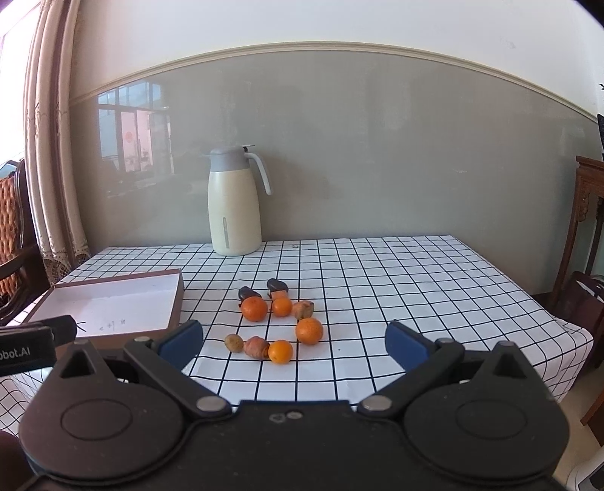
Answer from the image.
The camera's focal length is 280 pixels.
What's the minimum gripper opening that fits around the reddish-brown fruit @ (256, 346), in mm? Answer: 35 millimeters
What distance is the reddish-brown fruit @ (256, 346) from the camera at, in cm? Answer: 35.4 centimeters
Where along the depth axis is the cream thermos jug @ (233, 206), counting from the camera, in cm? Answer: 65.9 centimeters
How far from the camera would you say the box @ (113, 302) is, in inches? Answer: 19.2 inches
